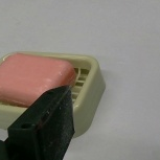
Judge whether pixel (126,28) lies more than 20 centimeters away from the camera.
=> yes
how far between the soap dish located at (92,96) and pixel (65,47)
Measure in centimetres. Number only.
=> 12.5
What's the distance between pixel (55,48) and pixel (136,66)? Measure in centimetres. Number only.
=> 12.2
In three-dimensional space, how far apart are pixel (4,72) and pixel (45,6)? Measure in centimetres. Number only.
=> 22.9
distance from camera to the soap dish located at (92,96)? Measure in centimetres. Number only.
=> 22.5
Judge whether pixel (136,66) lies more than 49 centimeters away from the camera.
=> no
